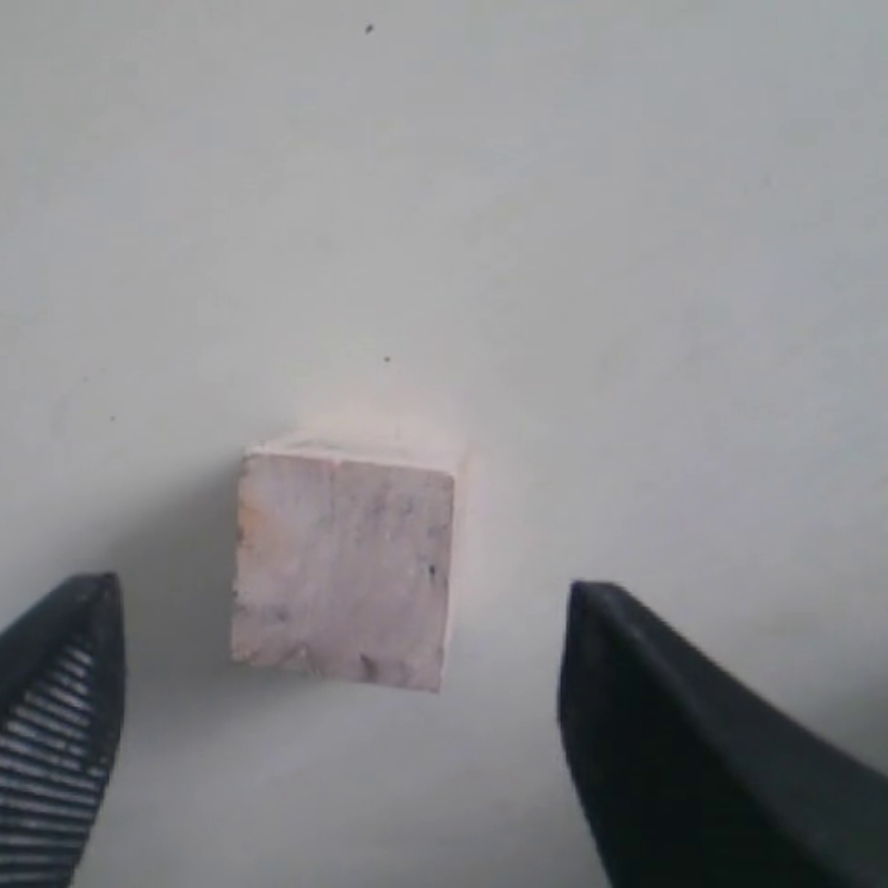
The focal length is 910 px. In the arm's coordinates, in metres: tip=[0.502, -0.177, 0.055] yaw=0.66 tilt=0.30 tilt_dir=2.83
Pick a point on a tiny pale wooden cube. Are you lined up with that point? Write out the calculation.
Tiny pale wooden cube: at (346, 565)
Going straight down, the gripper lands at: (387, 568)
Gap right in the picture ~ -0.007 m
Gap up in the picture ~ 0.001 m
Picture right, in the arm's axes = (cos(yaw), sin(yaw)) = (cos(0.66), sin(0.66)) = (0.790, 0.613)
Picture up, in the arm's axes = (-sin(yaw), cos(yaw)) = (-0.613, 0.790)
Move = gap right * picture right + gap up * picture up = -0.007 * (0.790, 0.613) + 0.001 * (-0.613, 0.790) = (-0.006, -0.004) m
New position = tip + move = (0.502, -0.177) + (-0.006, -0.004) = (0.496, -0.181) m
Length of the move = sqrt((-0.006)**2 + (-0.004)**2) = 0.007 m
Lined up (within 0.02 m)? 0.007 < 0.02, so yes
